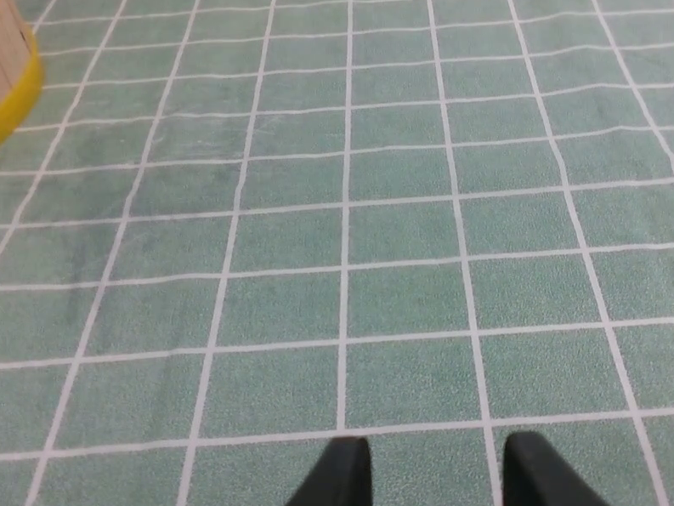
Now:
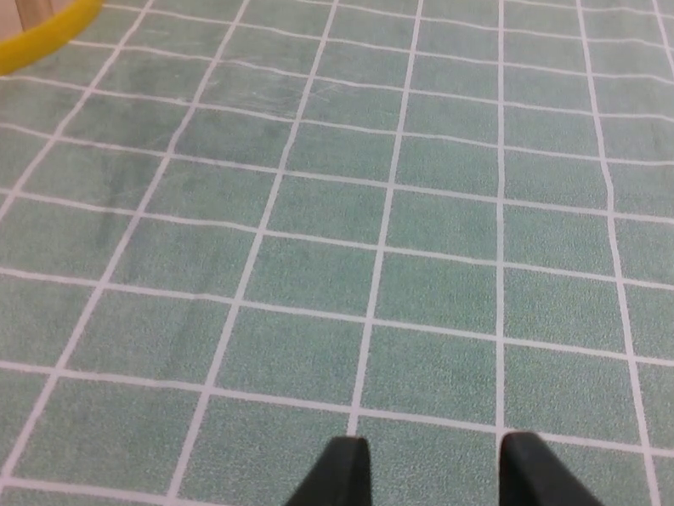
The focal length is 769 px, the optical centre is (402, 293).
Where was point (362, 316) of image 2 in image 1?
[335, 338]
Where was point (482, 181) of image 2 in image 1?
[434, 182]
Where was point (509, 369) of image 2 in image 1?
[487, 360]
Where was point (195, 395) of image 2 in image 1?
[182, 450]
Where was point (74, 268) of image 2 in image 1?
[48, 349]
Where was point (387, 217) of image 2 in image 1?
[347, 236]
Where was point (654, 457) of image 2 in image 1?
[644, 419]
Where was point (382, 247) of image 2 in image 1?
[346, 266]
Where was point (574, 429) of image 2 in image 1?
[560, 406]
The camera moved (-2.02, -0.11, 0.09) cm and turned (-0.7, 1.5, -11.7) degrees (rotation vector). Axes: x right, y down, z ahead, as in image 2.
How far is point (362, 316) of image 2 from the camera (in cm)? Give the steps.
In image 1: (335, 338)
Lens distortion: small
Corrected for the turn = (335, 338) rotated by (0.7, -1.5, 11.7) degrees = (308, 312)
Disparity in x = 308 − 362 = -54 px
Pixels from centre = 308 − 402 = -94 px
Depth = (focal length × move right − pixels from centre × move ahead) / disparity = (769 × (-2.02) − (-94) × 0.09) / (-54) = (-1553.38 − (-8.46)) / (-54) = -1544.92 / (-54) = 28.6 cm
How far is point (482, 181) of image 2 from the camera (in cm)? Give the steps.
In image 1: (434, 182)
Lens distortion: small
Corrected for the turn = (434, 182) rotated by (0.7, -1.5, 11.7) degrees = (437, 179)
Disparity in x = 437 − 482 = -45 px
Pixels from centre = 437 − 402 = 35 px
Depth = (focal length × move right − pixels from centre × move ahead) / disparity = (769 × (-2.02) − 35 × 0.09) / (-45) = (-1553.38 − 3.15) / (-45) = -1556.53 / (-45) = 34.6 cm
